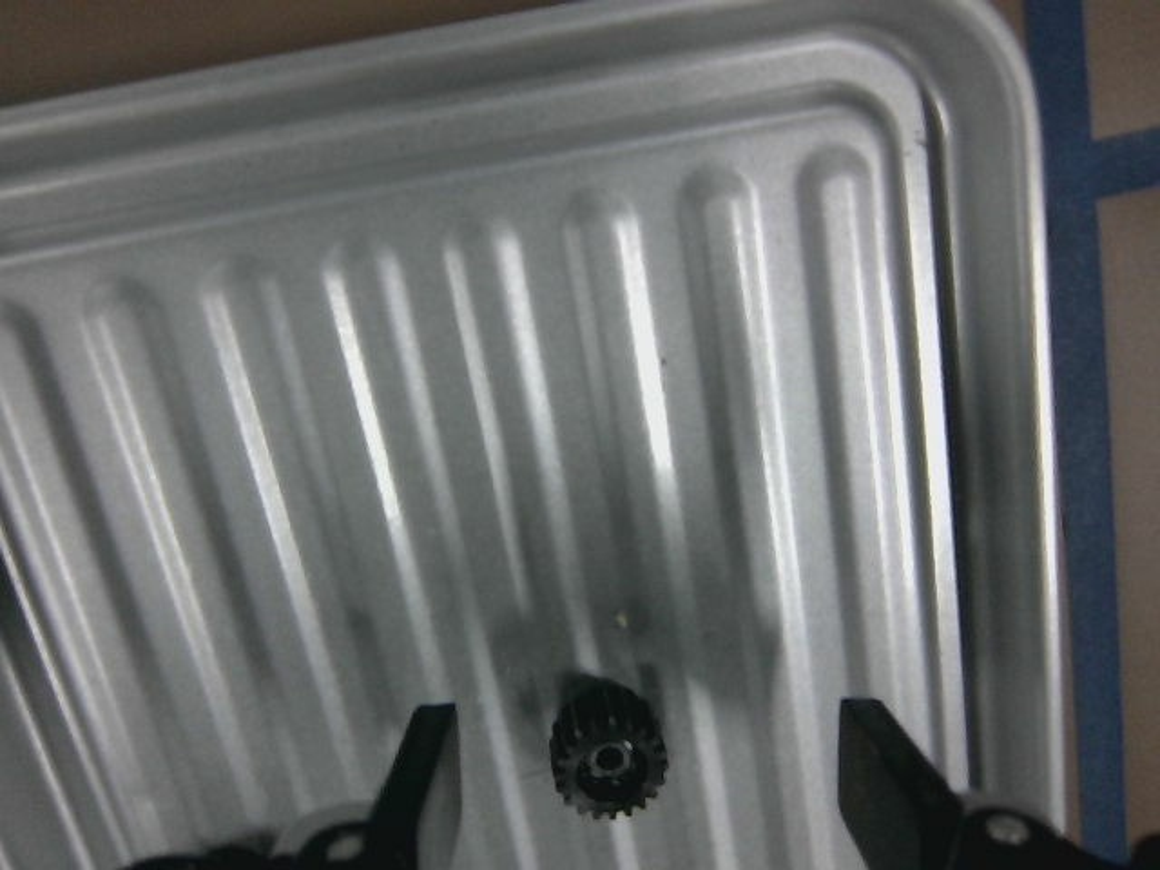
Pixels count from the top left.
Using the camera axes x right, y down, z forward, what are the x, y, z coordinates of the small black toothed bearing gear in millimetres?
[5, 61, 159]

